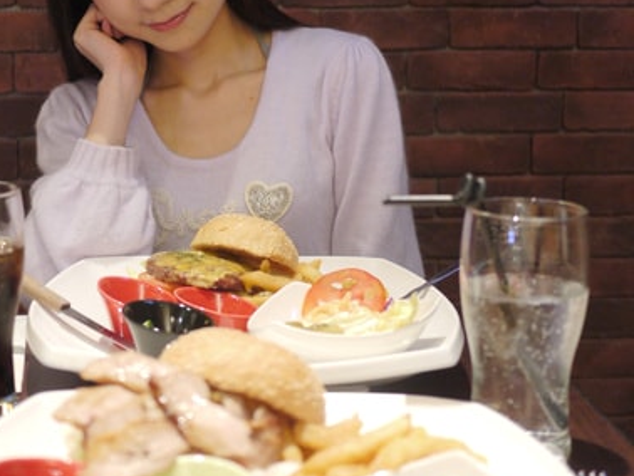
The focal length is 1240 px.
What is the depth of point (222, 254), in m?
1.022
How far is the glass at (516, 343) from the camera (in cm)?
78.0
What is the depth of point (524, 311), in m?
0.739
